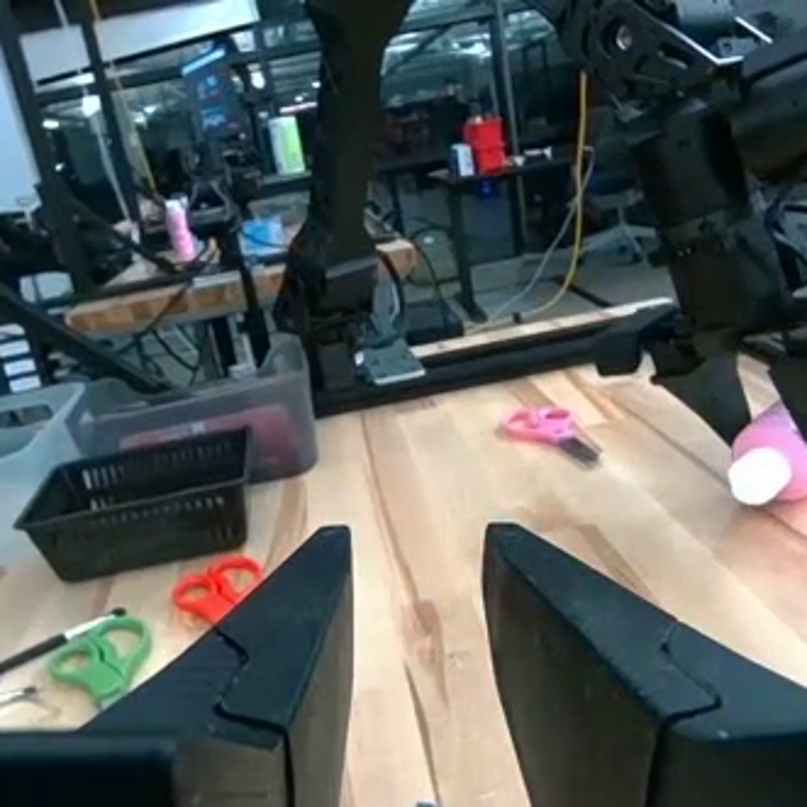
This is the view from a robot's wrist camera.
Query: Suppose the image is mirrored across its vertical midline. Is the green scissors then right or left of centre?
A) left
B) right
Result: B) right
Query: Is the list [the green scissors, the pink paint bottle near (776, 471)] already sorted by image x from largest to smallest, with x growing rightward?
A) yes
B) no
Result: B) no
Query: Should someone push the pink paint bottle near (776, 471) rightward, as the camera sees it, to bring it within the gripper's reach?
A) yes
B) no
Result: B) no
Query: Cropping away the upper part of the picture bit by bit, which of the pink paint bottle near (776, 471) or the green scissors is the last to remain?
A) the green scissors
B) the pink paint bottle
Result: A) the green scissors
